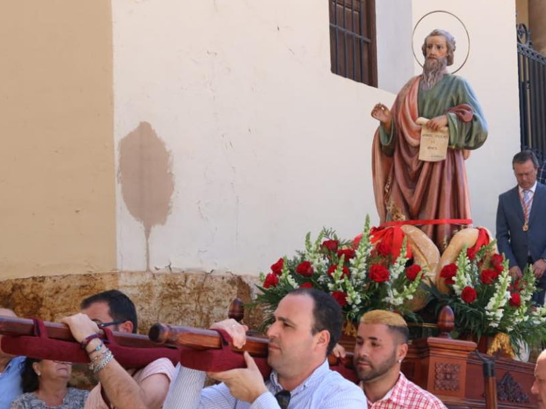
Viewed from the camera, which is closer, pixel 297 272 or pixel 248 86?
pixel 297 272

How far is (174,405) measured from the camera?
11.6 ft

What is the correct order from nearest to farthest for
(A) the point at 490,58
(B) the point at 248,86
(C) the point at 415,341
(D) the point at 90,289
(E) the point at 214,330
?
(E) the point at 214,330, (C) the point at 415,341, (D) the point at 90,289, (B) the point at 248,86, (A) the point at 490,58

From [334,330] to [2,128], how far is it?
13.8 feet

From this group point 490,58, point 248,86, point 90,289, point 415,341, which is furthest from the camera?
point 490,58

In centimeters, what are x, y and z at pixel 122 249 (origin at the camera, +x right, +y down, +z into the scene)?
(-89, 26, 667)

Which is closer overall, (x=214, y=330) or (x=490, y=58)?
(x=214, y=330)

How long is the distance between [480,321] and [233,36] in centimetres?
292

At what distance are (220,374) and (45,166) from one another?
404 centimetres

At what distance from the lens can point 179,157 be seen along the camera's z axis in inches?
280

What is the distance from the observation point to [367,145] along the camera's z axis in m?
9.08

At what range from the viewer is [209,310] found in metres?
7.01

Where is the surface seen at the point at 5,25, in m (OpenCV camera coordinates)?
(-1.69, -1.13, 7.21)

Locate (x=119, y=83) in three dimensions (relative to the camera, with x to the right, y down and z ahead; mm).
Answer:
(-914, -723, 6768)

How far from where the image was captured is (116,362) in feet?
11.9

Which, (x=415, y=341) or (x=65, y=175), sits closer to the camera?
(x=415, y=341)

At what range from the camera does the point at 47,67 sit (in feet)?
23.0

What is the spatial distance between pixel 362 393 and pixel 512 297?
2.58 meters

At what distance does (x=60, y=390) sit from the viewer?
5.72m

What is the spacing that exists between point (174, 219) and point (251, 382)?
12.8 ft

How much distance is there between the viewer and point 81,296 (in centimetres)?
661

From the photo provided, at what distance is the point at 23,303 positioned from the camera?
22.4 ft

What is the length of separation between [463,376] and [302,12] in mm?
3923
